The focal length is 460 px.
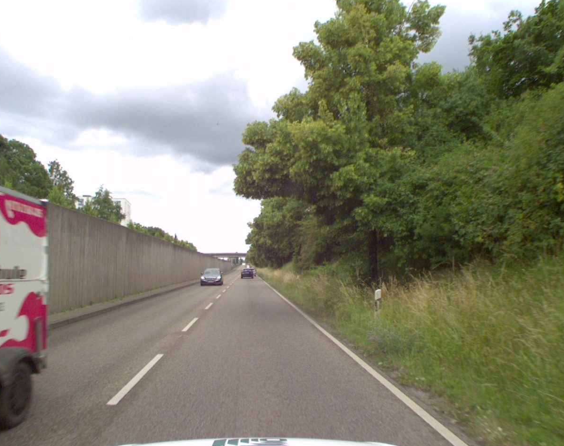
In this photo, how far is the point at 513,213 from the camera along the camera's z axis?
9.03m

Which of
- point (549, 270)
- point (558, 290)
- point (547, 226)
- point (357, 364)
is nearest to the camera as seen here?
point (558, 290)

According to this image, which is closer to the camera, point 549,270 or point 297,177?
point 549,270

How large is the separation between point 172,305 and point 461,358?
13.9 m

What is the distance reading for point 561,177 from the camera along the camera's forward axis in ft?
28.4

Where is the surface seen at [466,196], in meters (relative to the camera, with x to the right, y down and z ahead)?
(4.37, -0.59, 11.49)

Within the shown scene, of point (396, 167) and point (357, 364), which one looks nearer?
point (357, 364)

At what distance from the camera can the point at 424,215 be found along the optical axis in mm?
12385

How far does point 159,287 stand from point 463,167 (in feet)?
74.1

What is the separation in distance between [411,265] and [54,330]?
39.4 ft

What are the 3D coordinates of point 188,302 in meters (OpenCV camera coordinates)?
(-4.21, 3.48, 19.96)

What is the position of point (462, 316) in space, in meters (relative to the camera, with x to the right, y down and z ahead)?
(2.67, 1.38, 6.97)

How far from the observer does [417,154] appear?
14572 millimetres

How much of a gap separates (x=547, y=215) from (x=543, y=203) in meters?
0.27

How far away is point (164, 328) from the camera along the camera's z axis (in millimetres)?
11285

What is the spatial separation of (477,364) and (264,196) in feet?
38.0

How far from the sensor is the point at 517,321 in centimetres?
636

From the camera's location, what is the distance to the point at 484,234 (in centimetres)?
991

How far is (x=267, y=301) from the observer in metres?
20.1

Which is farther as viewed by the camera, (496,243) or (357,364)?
(496,243)

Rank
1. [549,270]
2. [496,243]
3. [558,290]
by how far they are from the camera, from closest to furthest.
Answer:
1. [558,290]
2. [549,270]
3. [496,243]

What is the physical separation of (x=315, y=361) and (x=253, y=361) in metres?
1.00

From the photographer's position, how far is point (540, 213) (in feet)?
28.3
